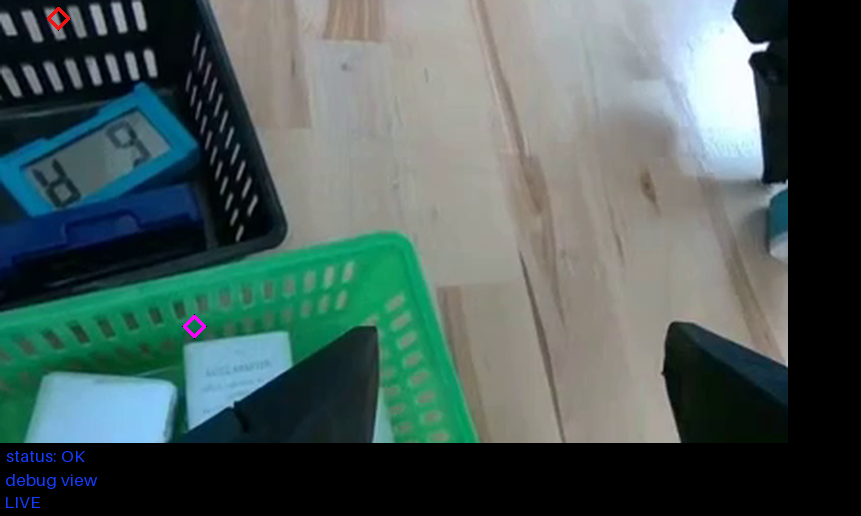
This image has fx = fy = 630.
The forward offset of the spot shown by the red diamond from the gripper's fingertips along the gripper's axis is 13.5 centimetres.
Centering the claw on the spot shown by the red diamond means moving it 15.7 centimetres to the left and 5.6 centimetres up.
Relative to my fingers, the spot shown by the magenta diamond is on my left.
